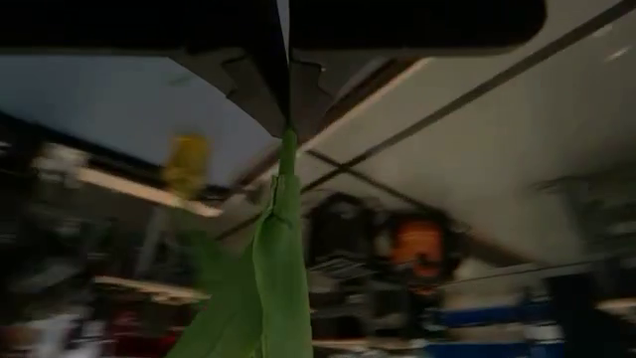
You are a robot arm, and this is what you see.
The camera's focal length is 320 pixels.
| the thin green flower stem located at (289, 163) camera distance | 0.10 m |
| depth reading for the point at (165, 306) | 2.88 m |
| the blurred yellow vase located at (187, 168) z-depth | 0.54 m |
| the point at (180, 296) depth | 2.73 m |
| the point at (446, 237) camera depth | 2.89 m |
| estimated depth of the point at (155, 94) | 0.48 m |
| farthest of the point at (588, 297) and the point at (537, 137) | The point at (588, 297) |
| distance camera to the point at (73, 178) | 0.68 m |
